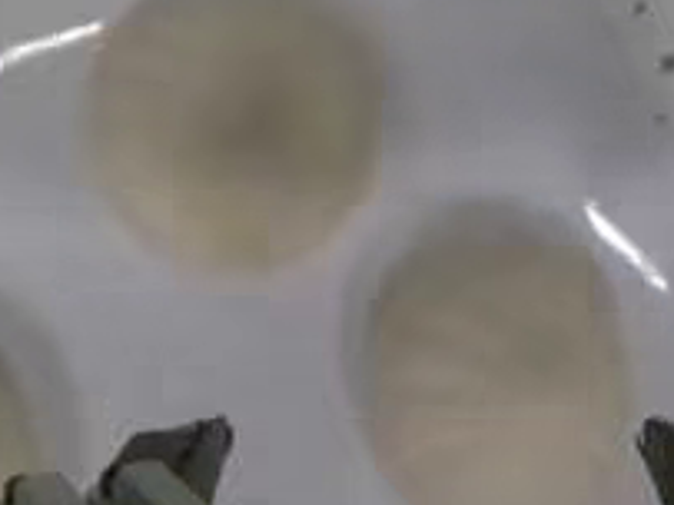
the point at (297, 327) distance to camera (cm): 31.1
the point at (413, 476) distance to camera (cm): 31.6
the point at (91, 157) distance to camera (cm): 29.9
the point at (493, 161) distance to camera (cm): 32.0
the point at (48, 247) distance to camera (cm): 29.7
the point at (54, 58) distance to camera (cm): 29.5
